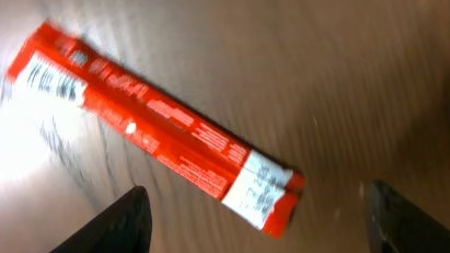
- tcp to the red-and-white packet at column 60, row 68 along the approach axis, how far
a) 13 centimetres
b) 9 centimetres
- b
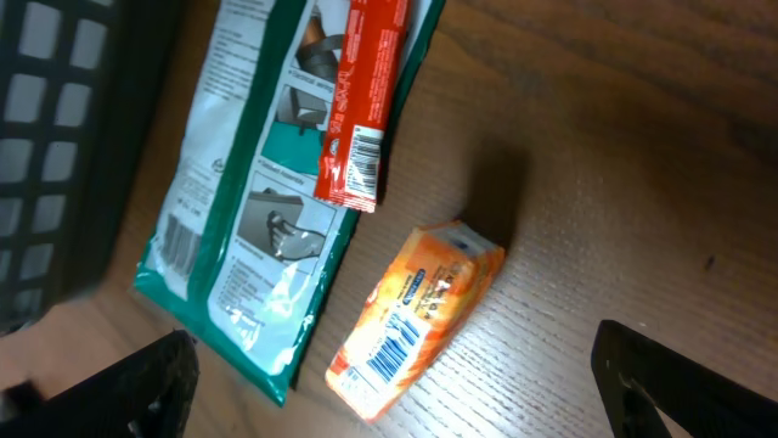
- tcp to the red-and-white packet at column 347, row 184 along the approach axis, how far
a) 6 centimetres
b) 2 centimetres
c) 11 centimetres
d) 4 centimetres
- c
